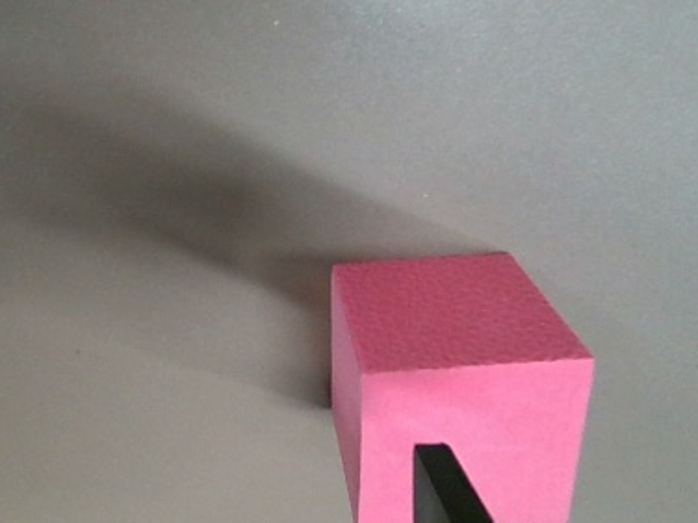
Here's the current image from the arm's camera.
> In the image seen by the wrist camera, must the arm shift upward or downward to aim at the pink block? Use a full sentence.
To point right at the pink block, the image-frame shift for the gripper is up.
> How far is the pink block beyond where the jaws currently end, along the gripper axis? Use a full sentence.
The axial distance from the jaws to the pink block is 2.2 cm.
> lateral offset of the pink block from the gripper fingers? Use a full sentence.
Laterally, the pink block lies away from the gripper tips by 6.3 cm to the right.
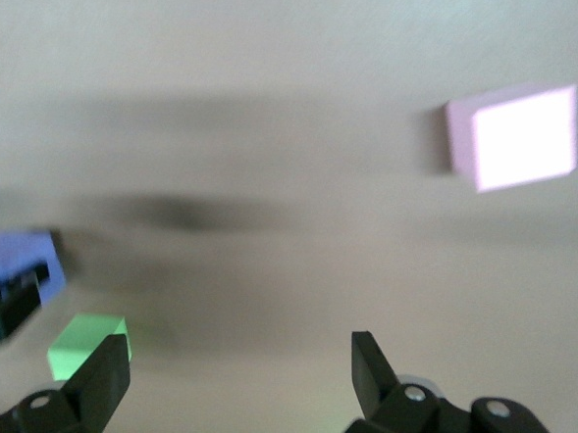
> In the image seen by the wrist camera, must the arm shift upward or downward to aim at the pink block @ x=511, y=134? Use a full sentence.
To point right at the pink block @ x=511, y=134, the image-frame shift for the gripper is up.
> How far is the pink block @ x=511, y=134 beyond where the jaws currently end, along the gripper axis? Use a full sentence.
The axial distance from the jaws to the pink block @ x=511, y=134 is 10.9 cm.
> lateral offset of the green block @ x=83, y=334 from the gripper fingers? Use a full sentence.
Laterally, the green block @ x=83, y=334 lies away from the gripper tips by 18.2 cm to the left.
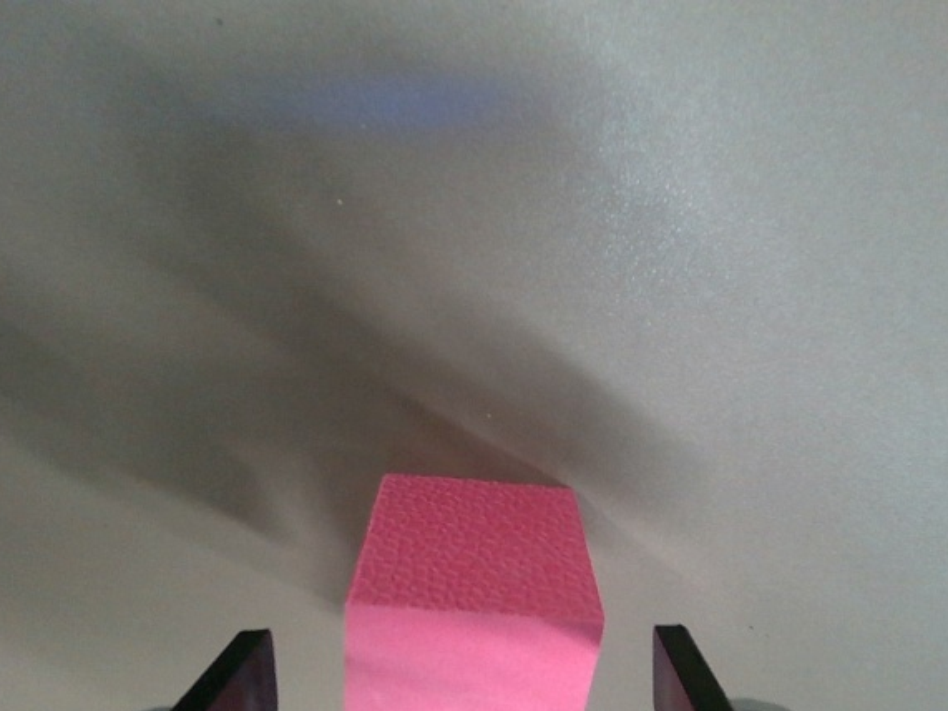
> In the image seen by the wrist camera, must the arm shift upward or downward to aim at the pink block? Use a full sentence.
To point right at the pink block, the image-frame shift for the gripper is up.
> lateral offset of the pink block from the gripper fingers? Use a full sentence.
Laterally, the pink block lies away from the gripper tips by 0.3 cm to the right.
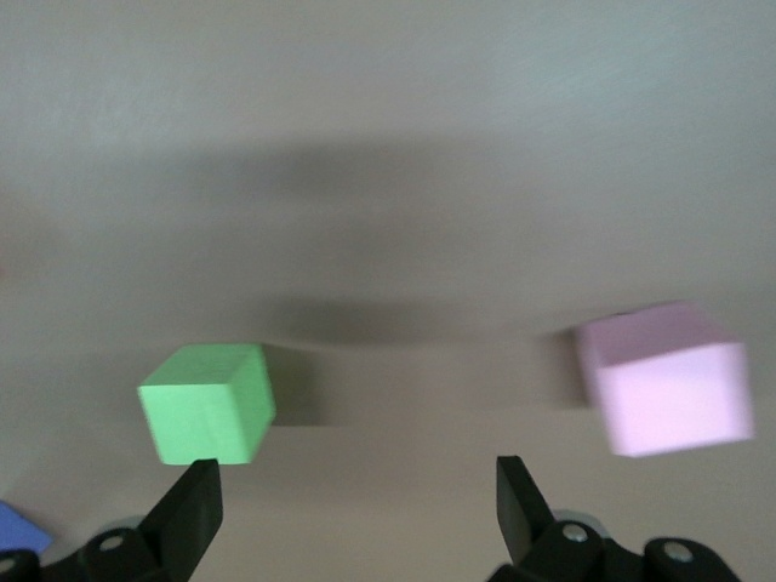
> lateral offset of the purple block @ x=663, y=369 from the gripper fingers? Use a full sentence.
Laterally, the purple block @ x=663, y=369 lies away from the gripper tips by 15.6 cm to the right.
